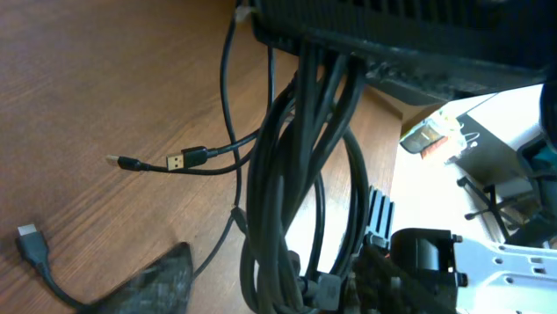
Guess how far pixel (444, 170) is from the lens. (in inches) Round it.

Roughly 98 in

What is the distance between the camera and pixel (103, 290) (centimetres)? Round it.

Roughly 29 cm

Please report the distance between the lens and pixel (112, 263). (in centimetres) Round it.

Roughly 31 cm

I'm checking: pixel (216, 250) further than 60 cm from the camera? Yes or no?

No

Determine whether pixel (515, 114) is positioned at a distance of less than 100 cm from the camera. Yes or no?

No

